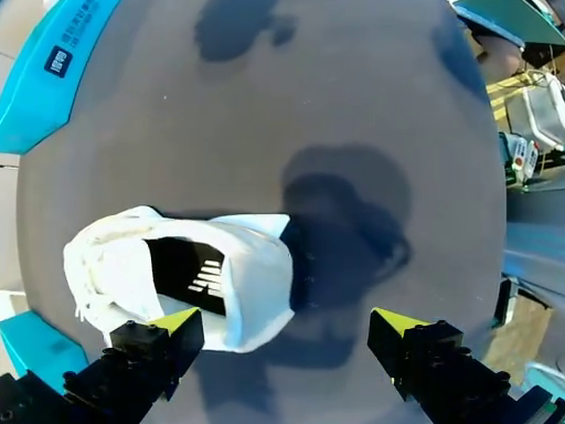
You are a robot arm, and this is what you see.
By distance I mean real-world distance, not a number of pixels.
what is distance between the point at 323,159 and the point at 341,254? Between the point at 323,159 and the point at 341,254, the distance is 0.088 m.
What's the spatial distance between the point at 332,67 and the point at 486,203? distance from the point at 332,67 to the point at 486,203 is roughly 0.222 m
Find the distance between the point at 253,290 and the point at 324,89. The estimated distance from the point at 324,89 to the point at 253,290 is 0.196 m.
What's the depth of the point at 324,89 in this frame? The camera sees the point at 324,89 at a depth of 0.207 m.
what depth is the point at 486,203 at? The depth of the point at 486,203 is 0.184 m.
